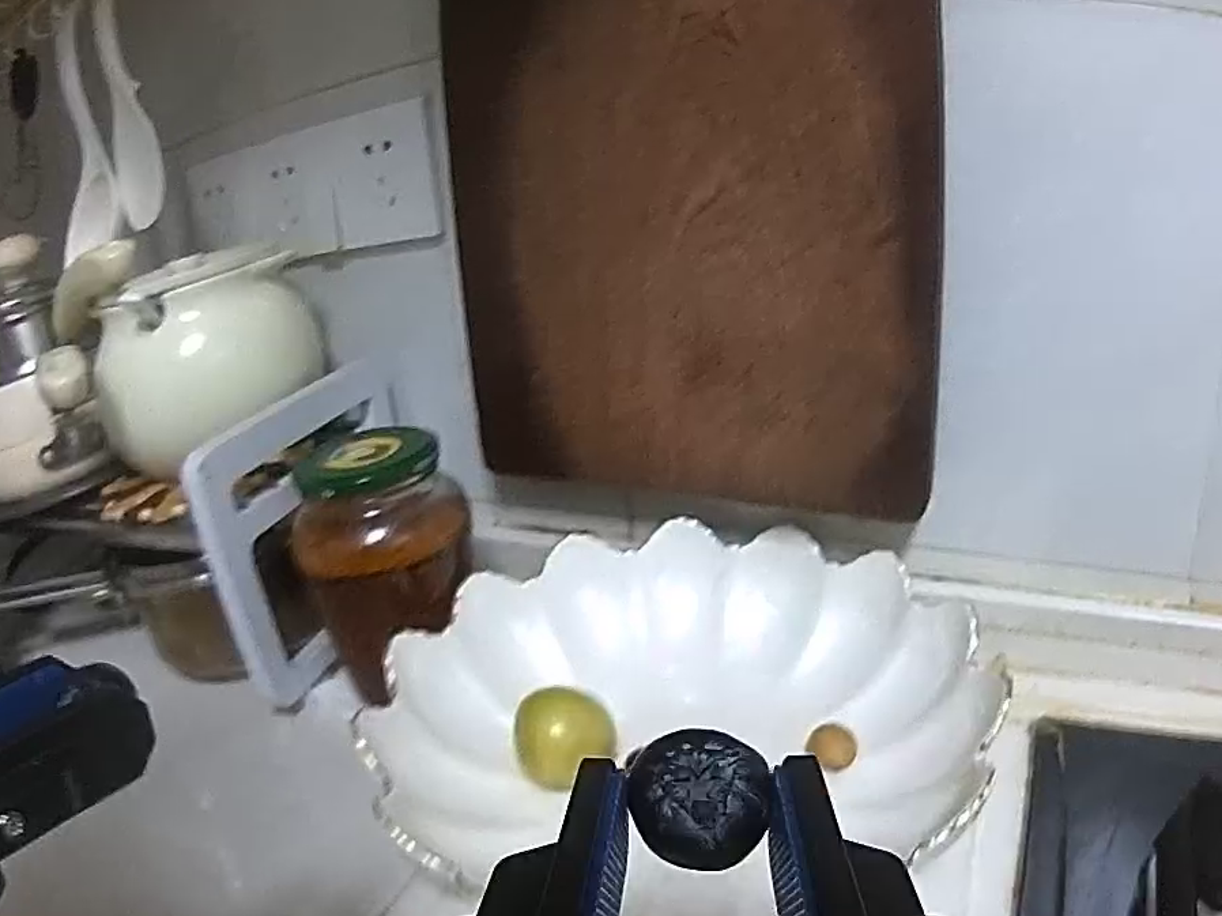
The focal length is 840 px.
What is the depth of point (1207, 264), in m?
0.332
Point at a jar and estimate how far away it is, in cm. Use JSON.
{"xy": [385, 524], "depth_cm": 40.8}
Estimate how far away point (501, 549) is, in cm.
55.7
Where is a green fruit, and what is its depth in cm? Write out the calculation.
Position in the image: (559, 727)
Opposite edges: (519, 763), (600, 703)
Size in the image = sqrt((600 - 519)^2 + (763 - 703)^2) = 101 px
True size: about 4.7 cm
Distance = focal length * true size / size in the image = 840 * 4.7 / 101 = 39.1 cm
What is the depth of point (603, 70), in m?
0.368
